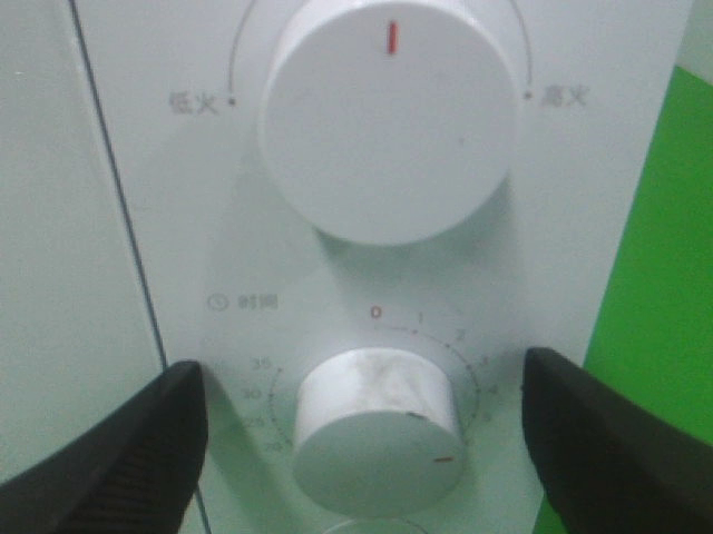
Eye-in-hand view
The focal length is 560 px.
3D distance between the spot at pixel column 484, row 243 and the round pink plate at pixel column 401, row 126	Not in this picture.
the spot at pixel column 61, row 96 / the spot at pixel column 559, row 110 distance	82 mm.
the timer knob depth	111 mm.
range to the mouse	Can't see any mouse.
